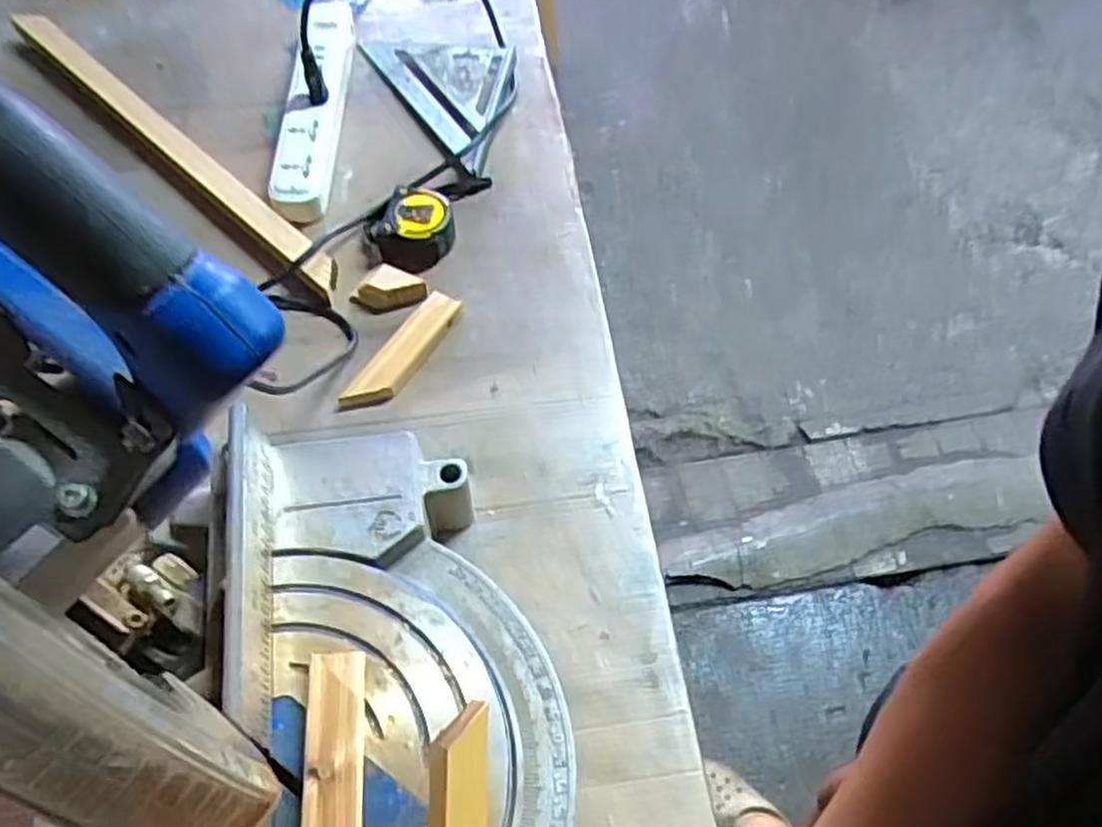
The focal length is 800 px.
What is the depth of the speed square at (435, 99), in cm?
85.1
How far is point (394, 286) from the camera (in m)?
0.725
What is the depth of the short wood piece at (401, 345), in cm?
70.9
